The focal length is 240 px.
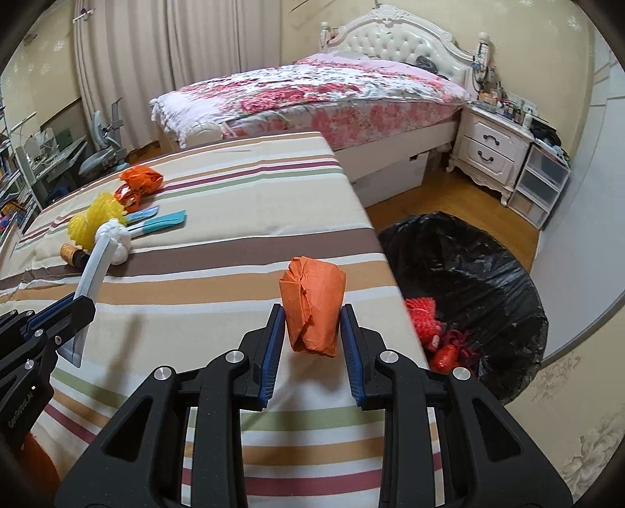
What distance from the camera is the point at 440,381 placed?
6.7 centimetres

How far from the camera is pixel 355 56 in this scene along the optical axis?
1.716 m

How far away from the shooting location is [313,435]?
0.330 feet

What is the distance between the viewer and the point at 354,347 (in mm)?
86

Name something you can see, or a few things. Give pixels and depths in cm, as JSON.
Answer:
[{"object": "crumpled orange paper wad", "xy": [313, 309], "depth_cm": 11.3}]

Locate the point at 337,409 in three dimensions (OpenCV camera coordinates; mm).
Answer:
(13, 85, 110)

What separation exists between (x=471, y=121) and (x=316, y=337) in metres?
1.750

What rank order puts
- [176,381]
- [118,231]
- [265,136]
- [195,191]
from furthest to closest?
[265,136] > [195,191] > [118,231] > [176,381]

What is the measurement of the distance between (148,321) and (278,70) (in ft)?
6.013

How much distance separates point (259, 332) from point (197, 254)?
0.414ft

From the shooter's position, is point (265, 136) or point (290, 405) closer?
point (290, 405)

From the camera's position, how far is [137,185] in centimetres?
23.5

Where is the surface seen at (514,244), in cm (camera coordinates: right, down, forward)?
(117.7, -4.7, 104.5)

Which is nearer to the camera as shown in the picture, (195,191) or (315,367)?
(315,367)

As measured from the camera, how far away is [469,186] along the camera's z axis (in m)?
1.420

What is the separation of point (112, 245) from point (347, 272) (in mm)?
212

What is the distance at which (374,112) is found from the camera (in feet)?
2.606

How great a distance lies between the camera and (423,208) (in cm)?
123.6
